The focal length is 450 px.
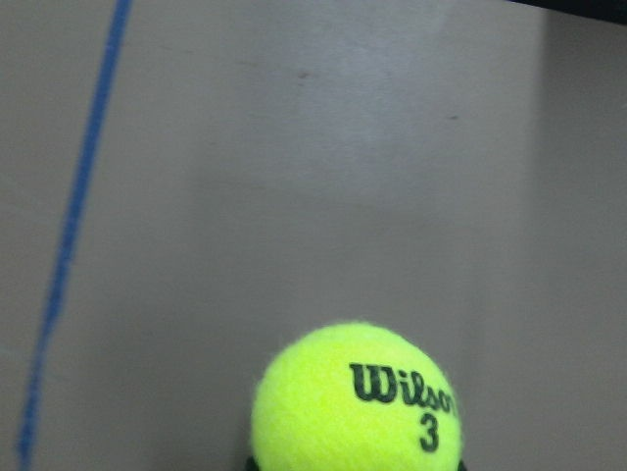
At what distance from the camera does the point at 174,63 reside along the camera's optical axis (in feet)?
0.960

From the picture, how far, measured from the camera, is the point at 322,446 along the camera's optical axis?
0.467 feet

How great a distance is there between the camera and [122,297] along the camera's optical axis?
277 millimetres

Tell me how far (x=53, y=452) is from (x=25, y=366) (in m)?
0.053

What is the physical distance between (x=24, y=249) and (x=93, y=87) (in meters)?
0.110

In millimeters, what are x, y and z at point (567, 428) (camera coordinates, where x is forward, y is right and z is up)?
(282, 158, -121)

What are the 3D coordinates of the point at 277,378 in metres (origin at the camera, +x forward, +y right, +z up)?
(0.162, -0.013, -0.052)

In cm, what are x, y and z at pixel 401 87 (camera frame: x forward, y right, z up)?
(29.8, 5.7, 9.6)

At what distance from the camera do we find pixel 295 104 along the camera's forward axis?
0.294m

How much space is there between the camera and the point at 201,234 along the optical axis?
283mm

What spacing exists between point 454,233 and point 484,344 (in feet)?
0.238

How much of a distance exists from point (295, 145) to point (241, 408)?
16.6 cm

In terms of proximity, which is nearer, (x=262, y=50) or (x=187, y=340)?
(x=187, y=340)

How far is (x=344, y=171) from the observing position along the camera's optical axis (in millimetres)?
291

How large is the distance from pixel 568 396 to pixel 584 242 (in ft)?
0.322

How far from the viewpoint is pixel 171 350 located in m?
0.275

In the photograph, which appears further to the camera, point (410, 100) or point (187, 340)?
point (410, 100)

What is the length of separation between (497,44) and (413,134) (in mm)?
86

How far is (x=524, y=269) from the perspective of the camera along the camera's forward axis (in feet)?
0.953

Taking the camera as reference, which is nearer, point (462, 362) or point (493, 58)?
point (462, 362)

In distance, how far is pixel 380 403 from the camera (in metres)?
0.145
